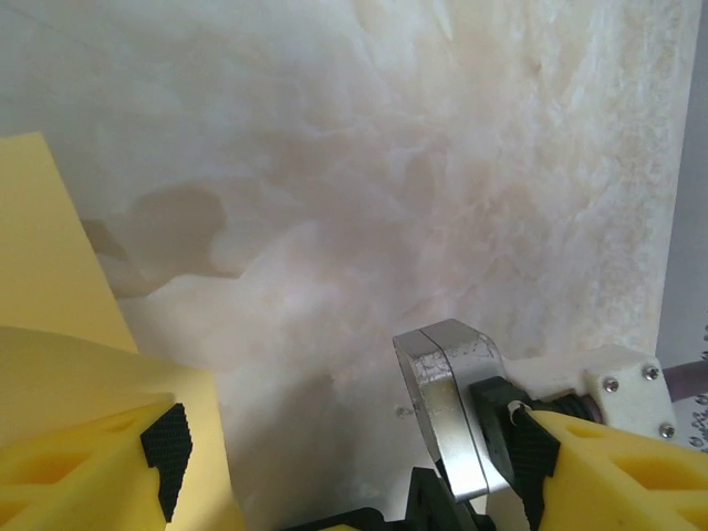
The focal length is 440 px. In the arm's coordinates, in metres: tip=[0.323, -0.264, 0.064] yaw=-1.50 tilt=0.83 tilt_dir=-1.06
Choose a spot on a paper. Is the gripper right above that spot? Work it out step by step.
Paper: pixel (50, 288)
Where the gripper would land: (230, 366)
Error right in the picture ≈ -0.044 m
Error up in the picture ≈ 0.029 m
Picture right, in the arm's axes = (cos(yaw), sin(yaw)) = (cos(-1.50), sin(-1.50)) = (0.071, -0.997)
Picture up, in the arm's axes = (-sin(yaw), cos(yaw)) = (0.997, 0.071)
Move = error right * picture right + error up * picture up = -0.044 * (0.071, -0.997) + 0.029 * (0.997, 0.071) = (0.026, 0.046) m
New position = tip + move = (0.323, -0.264) + (0.026, 0.046) = (0.349, -0.218) m
Length of the move = sqrt(0.026^2 + 0.046^2) = 0.053 m
Lined up (within 0.02 m)? 0.053 >= 0.02, so no
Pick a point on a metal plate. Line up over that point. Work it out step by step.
Metal plate: pixel (454, 409)
Where the gripper would land: (230, 366)
Error right in the picture ≈ 0.029 m
Error up in the picture ≈ -0.003 m
Picture right, in the arm's axes = (cos(yaw), sin(yaw)) = (cos(-1.50), sin(-1.50)) = (0.071, -0.997)
Picture up, in the arm's axes = (-sin(yaw), cos(yaw)) = (0.997, 0.071)
Move = error right * picture right + error up * picture up = 0.029 * (0.071, -0.997) + (-0.003) * (0.997, 0.071) = (-0.001, -0.029) m
New position = tip + move = (0.323, -0.264) + (-0.001, -0.029) = (0.322, -0.293) m
Length of the move = sqrt((-0.001)^2 + (-0.029)^2) = 0.029 m
Lined up before the move (within 0.02 m)? 0.029 >= 0.02, so no
